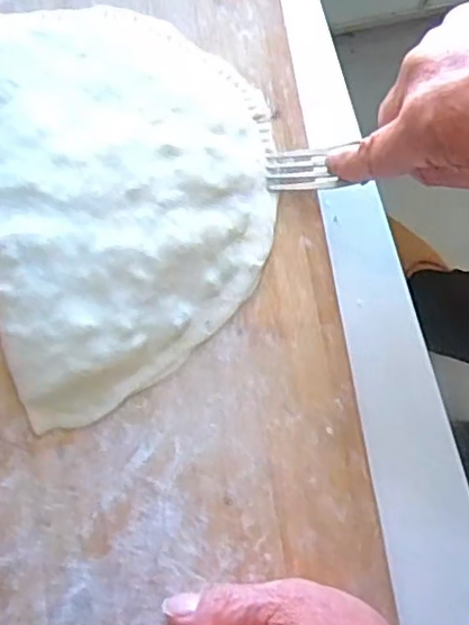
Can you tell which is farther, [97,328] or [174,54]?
[174,54]

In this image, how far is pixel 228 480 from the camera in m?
0.342

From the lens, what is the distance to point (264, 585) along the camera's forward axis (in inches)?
12.52

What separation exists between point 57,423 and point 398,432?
183 mm

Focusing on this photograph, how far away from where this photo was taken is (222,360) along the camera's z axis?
1.153ft

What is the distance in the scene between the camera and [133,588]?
336mm

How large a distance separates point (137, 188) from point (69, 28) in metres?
0.108

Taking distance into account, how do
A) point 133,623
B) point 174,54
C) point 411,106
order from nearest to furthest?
point 411,106, point 133,623, point 174,54

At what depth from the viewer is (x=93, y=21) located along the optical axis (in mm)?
377

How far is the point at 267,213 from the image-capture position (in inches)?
14.13

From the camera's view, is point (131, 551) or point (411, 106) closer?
point (411, 106)

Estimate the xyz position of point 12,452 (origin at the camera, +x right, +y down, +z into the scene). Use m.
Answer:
(-0.110, 0.069, 0.346)

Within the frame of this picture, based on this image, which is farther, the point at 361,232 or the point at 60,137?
the point at 361,232

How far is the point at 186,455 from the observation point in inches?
13.54

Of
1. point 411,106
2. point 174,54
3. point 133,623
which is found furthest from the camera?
point 174,54

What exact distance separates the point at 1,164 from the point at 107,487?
170 millimetres

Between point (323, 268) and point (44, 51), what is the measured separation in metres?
0.191

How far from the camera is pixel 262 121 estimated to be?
1.210 ft

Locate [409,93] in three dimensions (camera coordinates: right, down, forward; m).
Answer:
(0.073, -0.091, 0.279)

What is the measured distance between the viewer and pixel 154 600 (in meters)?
0.335

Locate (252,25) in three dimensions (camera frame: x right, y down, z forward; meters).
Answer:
(0.010, -0.164, 0.381)

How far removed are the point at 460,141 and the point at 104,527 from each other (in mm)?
242
